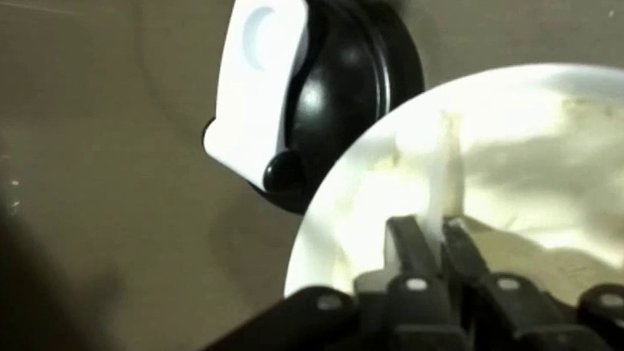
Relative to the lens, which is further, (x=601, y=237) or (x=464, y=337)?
(x=601, y=237)

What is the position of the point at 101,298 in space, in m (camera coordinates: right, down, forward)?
(-0.136, 0.080, 0.407)

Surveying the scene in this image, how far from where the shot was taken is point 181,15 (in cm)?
32.6

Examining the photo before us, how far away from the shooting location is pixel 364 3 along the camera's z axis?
239 mm

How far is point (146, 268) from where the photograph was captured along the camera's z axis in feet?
1.218

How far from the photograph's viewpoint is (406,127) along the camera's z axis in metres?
0.190

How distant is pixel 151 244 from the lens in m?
0.365

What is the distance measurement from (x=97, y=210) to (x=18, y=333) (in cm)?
16.5

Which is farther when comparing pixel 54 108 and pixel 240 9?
pixel 54 108

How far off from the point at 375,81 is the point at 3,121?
0.348 m

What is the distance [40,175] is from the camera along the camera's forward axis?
441mm

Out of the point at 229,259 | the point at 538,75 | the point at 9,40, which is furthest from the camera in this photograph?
the point at 9,40

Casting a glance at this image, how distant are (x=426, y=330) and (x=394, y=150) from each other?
0.316 feet

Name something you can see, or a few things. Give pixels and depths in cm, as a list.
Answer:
- slim pale strip [447,169]: 18.5 cm

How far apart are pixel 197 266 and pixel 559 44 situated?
216mm

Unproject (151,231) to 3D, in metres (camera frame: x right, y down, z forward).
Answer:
(-0.093, 0.033, 0.364)

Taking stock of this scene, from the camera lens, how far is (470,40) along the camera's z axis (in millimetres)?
227

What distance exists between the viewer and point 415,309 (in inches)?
4.67
